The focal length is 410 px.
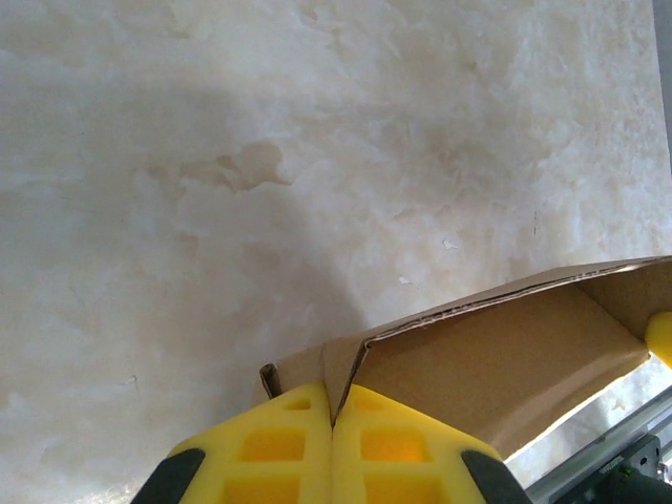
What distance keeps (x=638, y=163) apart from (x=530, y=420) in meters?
0.497

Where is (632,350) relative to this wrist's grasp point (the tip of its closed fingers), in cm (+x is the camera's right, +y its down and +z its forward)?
(11.9, 0.3, 6.8)

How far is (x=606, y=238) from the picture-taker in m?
0.441

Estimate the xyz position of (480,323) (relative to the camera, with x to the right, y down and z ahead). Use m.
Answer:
(0.059, 0.027, 0.160)

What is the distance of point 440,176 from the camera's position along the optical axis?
0.313 m

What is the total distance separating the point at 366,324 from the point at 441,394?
0.132 m

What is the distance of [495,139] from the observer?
34.9 centimetres

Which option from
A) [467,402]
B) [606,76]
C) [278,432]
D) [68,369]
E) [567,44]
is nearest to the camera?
[278,432]

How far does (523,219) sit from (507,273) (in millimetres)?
54

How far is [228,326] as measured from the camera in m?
0.222

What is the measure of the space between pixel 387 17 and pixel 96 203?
234 mm

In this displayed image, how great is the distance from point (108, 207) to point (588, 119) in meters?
0.467

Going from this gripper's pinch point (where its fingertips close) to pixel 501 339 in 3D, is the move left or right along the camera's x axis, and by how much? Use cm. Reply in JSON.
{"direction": "right", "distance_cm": 6.5}

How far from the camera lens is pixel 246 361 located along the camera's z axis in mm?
226

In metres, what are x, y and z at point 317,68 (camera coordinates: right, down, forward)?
(-0.007, -0.118, 0.260)

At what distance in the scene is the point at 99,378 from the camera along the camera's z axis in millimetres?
189

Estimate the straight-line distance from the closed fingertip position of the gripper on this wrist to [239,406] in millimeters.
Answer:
146

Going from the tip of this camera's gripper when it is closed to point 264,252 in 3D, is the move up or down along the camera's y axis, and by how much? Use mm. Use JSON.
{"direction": "up", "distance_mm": 36}

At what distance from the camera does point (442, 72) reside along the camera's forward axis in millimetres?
320

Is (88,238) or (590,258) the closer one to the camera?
(88,238)

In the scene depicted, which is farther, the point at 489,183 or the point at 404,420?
the point at 489,183

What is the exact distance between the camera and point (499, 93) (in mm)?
356

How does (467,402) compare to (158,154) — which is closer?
(467,402)

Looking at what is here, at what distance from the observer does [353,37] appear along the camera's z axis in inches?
10.87

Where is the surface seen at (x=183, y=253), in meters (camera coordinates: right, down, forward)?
(-0.075, -0.001, 0.212)

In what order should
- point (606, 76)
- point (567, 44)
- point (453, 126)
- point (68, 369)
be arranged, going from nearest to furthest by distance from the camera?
point (68, 369), point (453, 126), point (567, 44), point (606, 76)
